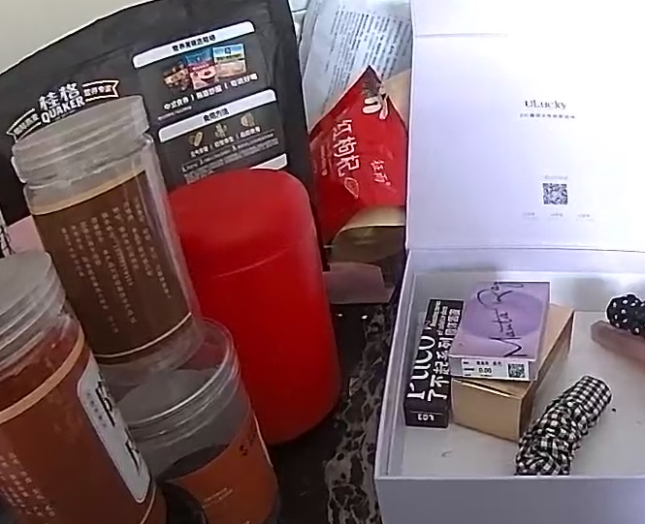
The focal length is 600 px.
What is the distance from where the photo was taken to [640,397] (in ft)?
1.114

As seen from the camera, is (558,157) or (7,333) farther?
(558,157)

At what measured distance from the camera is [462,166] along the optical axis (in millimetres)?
457

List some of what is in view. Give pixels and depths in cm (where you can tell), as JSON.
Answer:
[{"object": "purple card box", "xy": [507, 325], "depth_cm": 33.7}, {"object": "white gift box", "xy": [580, 495], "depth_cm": 23.5}, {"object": "red canister", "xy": [258, 301], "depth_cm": 31.5}, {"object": "checked hair clip", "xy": [561, 422], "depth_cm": 29.4}, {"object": "gold carton", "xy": [511, 394], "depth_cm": 31.1}, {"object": "black slim box", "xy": [433, 364]}]

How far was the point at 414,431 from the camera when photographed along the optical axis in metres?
0.348

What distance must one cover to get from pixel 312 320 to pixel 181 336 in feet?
0.332

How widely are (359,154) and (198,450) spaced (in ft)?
0.987

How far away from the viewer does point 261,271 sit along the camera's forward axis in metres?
0.311

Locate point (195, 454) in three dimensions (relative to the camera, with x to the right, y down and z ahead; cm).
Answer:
(-6.0, 8.4, 25.7)

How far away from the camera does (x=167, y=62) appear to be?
380mm

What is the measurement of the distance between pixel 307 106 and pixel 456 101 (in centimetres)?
21.6

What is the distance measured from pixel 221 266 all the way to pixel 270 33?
20.0 centimetres

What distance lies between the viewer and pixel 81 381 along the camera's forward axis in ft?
0.611

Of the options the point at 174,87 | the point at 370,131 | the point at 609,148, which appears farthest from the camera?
the point at 370,131

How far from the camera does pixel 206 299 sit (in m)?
0.306

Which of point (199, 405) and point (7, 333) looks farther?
point (199, 405)

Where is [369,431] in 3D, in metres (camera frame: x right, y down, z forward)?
(0.029, 0.106, 0.363)

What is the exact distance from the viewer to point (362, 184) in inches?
18.57
